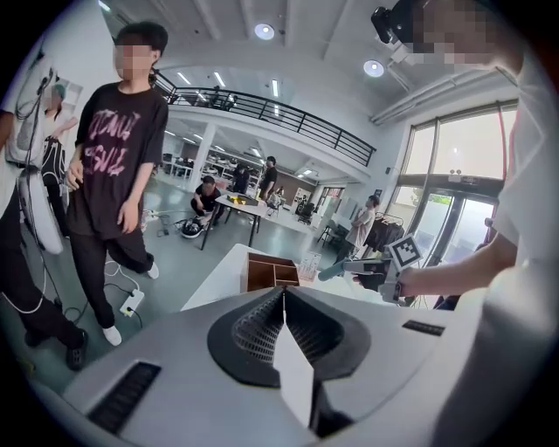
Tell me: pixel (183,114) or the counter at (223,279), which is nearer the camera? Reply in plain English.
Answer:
It looks like the counter at (223,279) is nearer.
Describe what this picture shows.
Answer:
A wide-angle view of a bright, open workspace with several people, a white table holding a brown compartmented box, and a hand-held gripper with a square black-and-white marker at the right.
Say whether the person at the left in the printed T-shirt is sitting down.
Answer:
No, they are standing.
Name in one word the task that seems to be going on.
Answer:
Demonstration
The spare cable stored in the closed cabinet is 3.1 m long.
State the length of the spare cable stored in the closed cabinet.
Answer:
The spare cable is 3.1 m long.
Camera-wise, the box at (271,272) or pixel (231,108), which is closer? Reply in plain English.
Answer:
Should be the box at (271,272).
